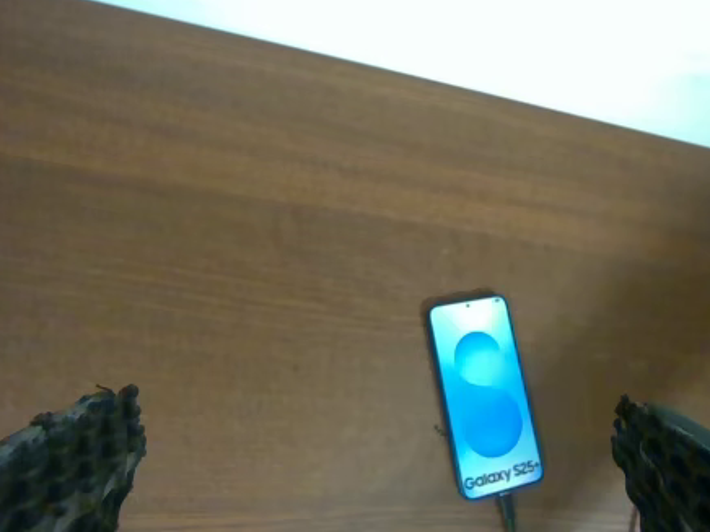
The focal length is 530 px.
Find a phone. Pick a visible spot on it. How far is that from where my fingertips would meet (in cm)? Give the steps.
Where the fingertips would meet: at (383, 426), depth ≈ 9.5 cm
Phone: at (494, 443), depth ≈ 43.6 cm
Ahead = object depth - fingertip depth = 43.6 - 9.5 = 34.1 cm
Right of the fingertips ≈ 8.8 cm
Down from the fingertips ≈ 13.4 cm
Straight-line distance = √(ahead² + right² + down²) = √(34.1² + 8.8² + 13.4²) = 37.7 cm
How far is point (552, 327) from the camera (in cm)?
49.0
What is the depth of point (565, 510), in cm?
44.8
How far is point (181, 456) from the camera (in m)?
0.378
